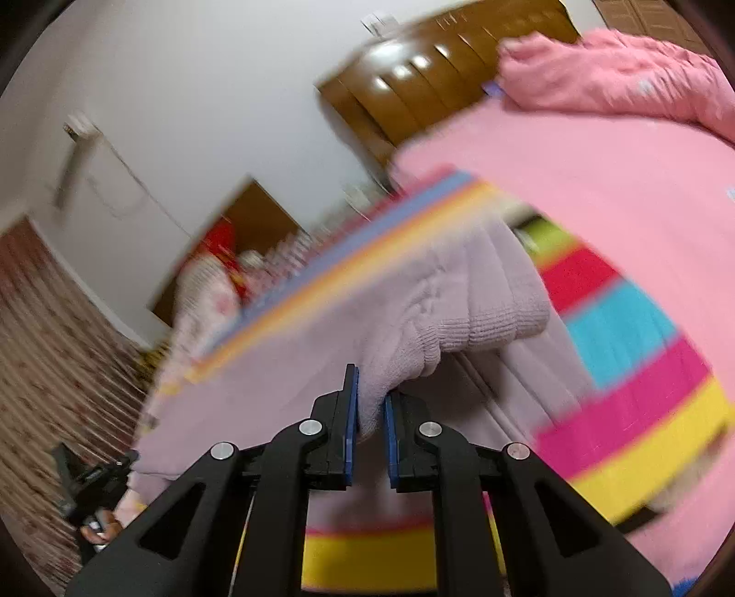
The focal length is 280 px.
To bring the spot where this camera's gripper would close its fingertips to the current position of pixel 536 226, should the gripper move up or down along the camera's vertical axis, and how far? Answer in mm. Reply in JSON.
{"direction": "up", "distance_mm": 119}

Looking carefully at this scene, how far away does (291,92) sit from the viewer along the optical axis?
1.173 meters

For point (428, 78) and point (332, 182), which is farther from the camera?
point (332, 182)

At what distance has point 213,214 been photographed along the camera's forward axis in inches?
60.64

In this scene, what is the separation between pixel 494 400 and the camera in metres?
0.132

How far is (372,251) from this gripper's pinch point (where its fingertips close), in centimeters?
32.6

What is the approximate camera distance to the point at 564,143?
46.8 cm

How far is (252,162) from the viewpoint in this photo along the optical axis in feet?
4.558

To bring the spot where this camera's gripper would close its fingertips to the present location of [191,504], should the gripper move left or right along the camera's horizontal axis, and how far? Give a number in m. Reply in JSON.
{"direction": "left", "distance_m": 0.044}

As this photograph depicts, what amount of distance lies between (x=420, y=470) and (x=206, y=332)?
138.7cm

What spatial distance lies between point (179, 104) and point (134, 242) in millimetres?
1079

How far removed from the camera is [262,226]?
1600 millimetres

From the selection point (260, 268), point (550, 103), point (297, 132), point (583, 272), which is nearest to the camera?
point (583, 272)

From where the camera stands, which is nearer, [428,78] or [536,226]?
[536,226]

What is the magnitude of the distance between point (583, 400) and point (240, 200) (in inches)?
69.61

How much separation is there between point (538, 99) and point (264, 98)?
1.341m

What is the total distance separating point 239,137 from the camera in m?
1.289

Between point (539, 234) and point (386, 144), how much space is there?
1276mm

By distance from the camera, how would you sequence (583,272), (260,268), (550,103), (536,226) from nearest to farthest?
(583,272) < (536,226) < (550,103) < (260,268)

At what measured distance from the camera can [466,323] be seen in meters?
0.105

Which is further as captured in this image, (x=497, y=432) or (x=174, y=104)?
(x=174, y=104)

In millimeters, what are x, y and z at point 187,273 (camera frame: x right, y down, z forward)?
(-1096, -190, 1451)

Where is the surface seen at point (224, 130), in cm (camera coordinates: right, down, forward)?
(-83.5, -100.9, 124.5)

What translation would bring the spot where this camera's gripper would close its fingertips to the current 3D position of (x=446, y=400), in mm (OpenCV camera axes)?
(41, 15, 15)

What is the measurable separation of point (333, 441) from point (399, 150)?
1.440 meters

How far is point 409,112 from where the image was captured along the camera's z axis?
114.2 centimetres

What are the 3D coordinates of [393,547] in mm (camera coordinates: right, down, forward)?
(14, 143, 122)
